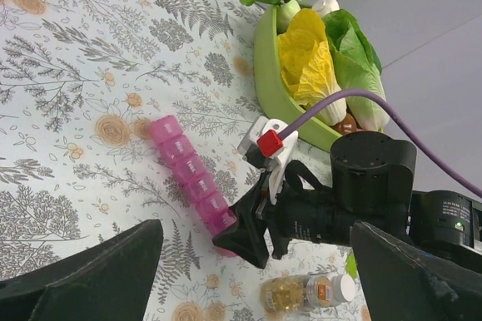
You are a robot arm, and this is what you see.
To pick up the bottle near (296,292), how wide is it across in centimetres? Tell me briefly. The bottle near (296,292) is approximately 4.5 cm in width.
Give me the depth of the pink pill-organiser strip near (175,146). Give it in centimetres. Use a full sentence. From where the picture was taken, the pink pill-organiser strip near (175,146) is about 41.3 cm away.
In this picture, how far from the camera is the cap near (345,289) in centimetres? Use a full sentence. From the viewpoint of this photo, the cap near (345,289) is 46.3 cm away.
